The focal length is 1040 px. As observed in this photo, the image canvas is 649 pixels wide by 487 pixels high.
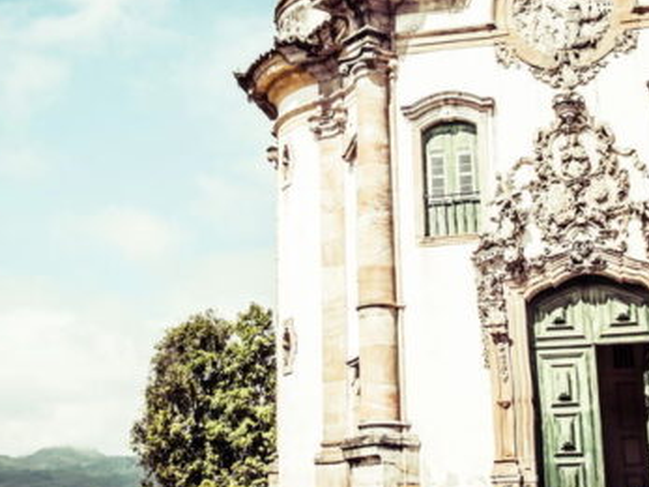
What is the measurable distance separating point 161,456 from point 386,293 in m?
16.5

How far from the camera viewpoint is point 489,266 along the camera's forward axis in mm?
17258

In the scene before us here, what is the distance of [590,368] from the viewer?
16723 mm

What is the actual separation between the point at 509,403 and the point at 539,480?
123 centimetres

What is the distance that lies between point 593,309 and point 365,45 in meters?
5.99

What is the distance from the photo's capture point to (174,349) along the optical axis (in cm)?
3289

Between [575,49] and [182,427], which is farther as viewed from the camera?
[182,427]

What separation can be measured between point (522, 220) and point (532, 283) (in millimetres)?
1079

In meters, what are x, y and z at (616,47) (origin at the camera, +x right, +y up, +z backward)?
(4.94, 3.33, -17.53)

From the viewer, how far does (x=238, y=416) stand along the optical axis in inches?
1236

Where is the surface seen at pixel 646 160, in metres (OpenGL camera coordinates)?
(5.25, 1.39, -17.06)

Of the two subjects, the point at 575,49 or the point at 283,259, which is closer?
the point at 575,49

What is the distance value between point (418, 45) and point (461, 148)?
2.07 metres

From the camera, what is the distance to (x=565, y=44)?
17.8 meters

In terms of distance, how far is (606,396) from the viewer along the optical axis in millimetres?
18718

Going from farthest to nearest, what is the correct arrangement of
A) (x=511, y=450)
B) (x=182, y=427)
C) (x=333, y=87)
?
(x=182, y=427) → (x=333, y=87) → (x=511, y=450)

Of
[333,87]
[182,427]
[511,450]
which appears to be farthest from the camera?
[182,427]

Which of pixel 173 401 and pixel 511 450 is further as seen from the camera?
pixel 173 401

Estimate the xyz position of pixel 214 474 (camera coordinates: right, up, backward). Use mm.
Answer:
(-3225, -6661, -30928)

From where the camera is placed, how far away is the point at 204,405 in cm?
3186

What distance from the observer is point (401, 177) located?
59.9 feet

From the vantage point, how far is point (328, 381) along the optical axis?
1832 centimetres

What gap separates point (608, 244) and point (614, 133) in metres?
1.88
